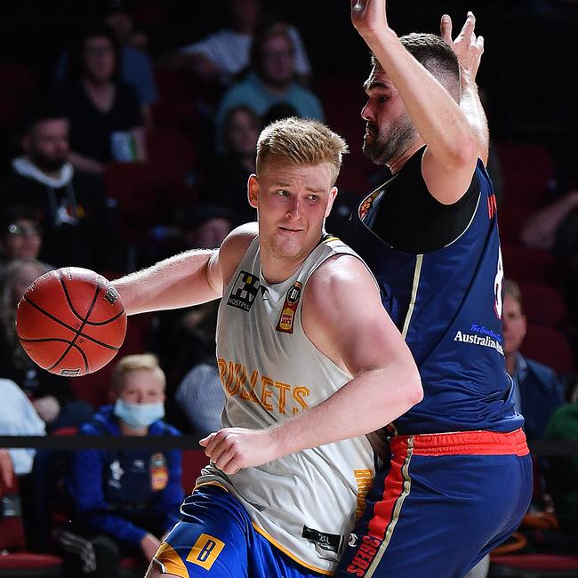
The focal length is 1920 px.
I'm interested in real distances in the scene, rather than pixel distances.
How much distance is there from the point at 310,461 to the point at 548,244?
28.7ft

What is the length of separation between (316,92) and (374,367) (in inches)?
447

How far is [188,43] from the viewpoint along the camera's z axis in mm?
16999

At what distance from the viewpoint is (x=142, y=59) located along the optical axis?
1501 cm

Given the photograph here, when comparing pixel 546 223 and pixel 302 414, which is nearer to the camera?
pixel 302 414

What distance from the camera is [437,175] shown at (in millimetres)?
4956

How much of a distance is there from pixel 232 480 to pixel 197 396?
15.1 ft

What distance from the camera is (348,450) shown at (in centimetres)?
530

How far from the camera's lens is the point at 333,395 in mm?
4555

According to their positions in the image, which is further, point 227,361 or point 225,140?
point 225,140

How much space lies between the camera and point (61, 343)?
5.50m

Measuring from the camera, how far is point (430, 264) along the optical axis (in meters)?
5.11

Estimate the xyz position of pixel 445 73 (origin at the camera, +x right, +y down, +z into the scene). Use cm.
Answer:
(45, -61, 547)

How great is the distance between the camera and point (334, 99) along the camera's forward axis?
16.1 meters

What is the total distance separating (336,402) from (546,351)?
25.0 feet

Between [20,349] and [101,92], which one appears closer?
[20,349]

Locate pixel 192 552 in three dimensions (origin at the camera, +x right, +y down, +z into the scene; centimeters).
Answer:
(-25, 68, 492)

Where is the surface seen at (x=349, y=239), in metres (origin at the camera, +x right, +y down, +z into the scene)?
(0.18, -0.14, 5.53)

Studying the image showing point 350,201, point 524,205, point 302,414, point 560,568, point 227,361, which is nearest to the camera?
point 302,414

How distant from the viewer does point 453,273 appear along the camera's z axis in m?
5.12

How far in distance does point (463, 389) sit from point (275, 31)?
29.7 ft

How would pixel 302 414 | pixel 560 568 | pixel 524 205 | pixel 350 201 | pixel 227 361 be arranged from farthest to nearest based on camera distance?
pixel 524 205, pixel 350 201, pixel 560 568, pixel 227 361, pixel 302 414

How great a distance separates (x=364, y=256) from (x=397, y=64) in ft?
2.78
